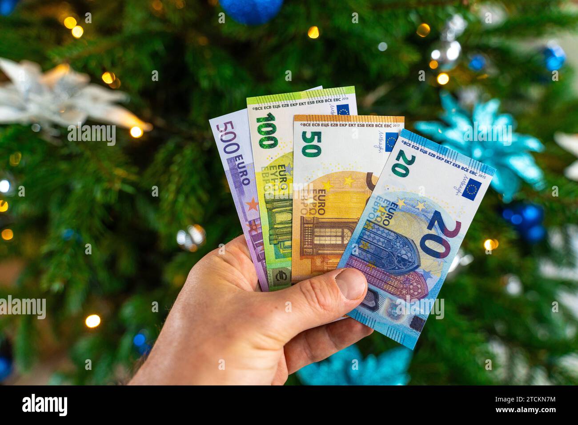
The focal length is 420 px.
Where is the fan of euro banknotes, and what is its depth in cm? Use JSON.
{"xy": [348, 200], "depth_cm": 30.6}
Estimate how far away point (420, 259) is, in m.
0.304
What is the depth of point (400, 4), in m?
0.305
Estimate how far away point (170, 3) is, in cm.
31.9
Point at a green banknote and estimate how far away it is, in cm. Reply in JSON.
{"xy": [281, 165], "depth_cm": 30.5}
